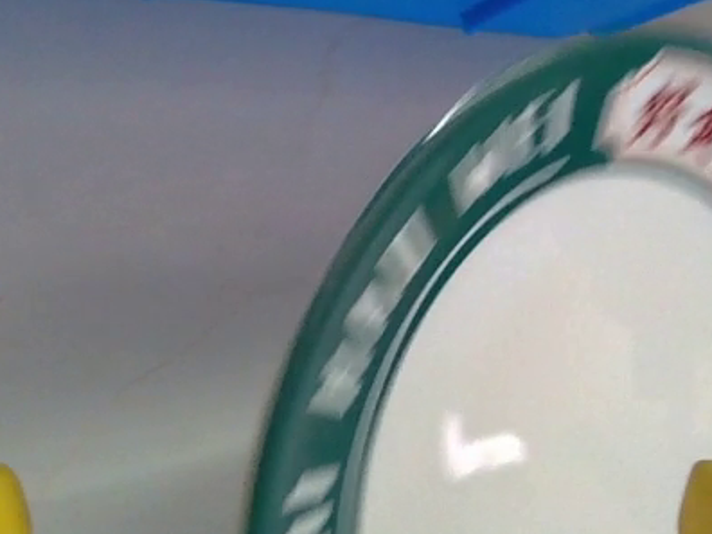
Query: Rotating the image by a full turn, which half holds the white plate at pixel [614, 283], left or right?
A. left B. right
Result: B
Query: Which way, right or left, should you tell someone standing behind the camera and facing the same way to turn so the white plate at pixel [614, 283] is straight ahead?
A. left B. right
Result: B
